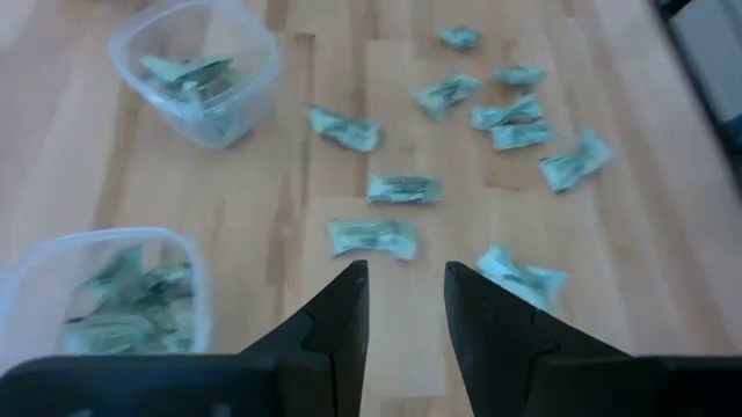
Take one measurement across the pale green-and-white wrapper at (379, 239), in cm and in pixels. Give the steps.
Physical size ≈ 5.6 cm
Opposite edges: (331, 239), (416, 240)
Apparent size = √((416 − 331)² + (240 − 239)²) = 85 px
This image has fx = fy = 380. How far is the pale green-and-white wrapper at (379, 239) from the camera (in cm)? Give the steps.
Distance from the camera = focal length × physical size ÷ apparent size = 380 × 5.6 ÷ 85 = 25.0 cm
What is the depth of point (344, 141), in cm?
27.4
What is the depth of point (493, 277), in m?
0.252
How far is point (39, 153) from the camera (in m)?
0.243
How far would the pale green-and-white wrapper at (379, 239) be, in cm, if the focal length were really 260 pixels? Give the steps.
Distance from the camera = focal length × physical size ÷ apparent size = 260 × 5.6 ÷ 85 = 17.1 cm
